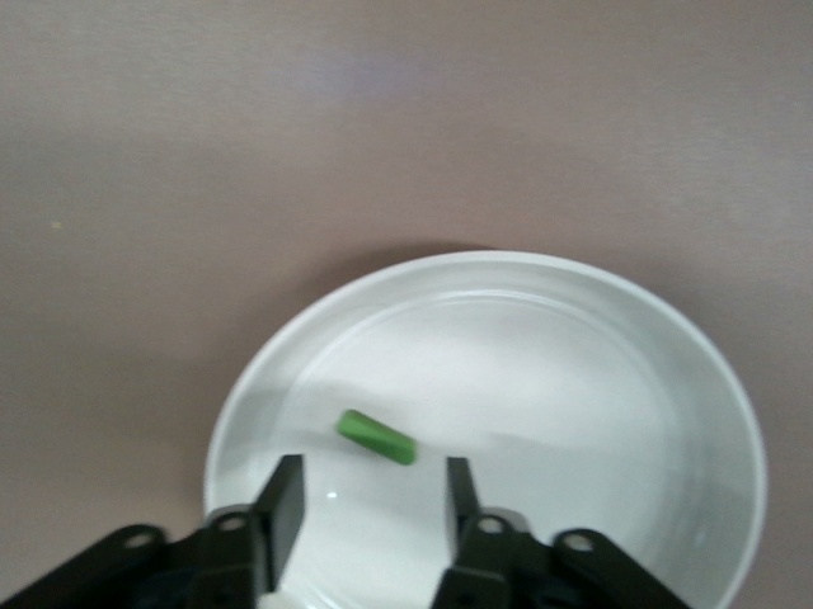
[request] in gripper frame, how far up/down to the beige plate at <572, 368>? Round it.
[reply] The gripper's vertical error to the beige plate at <572, 368>, expressed in its own frame, is 3 cm up.
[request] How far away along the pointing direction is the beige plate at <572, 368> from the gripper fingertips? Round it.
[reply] The along-axis distance from the fingertips to the beige plate at <572, 368> works out to 2 cm.
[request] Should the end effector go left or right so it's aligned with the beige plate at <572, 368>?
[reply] For alignment with the beige plate at <572, 368>, the direction of travel is right.
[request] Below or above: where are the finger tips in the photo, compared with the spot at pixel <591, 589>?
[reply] The finger tips appear above the spot at pixel <591, 589> in the photo.
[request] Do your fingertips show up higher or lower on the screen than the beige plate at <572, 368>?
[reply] The fingertips are lower in the frame.
